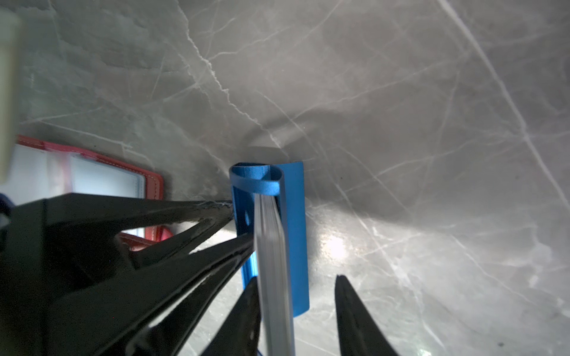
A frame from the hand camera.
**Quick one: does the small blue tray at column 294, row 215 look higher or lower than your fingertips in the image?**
The small blue tray at column 294, row 215 is higher in the image.

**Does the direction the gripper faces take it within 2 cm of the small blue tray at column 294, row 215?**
Yes.

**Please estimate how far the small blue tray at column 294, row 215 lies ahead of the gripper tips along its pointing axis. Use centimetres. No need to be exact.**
Around 4 cm forward.

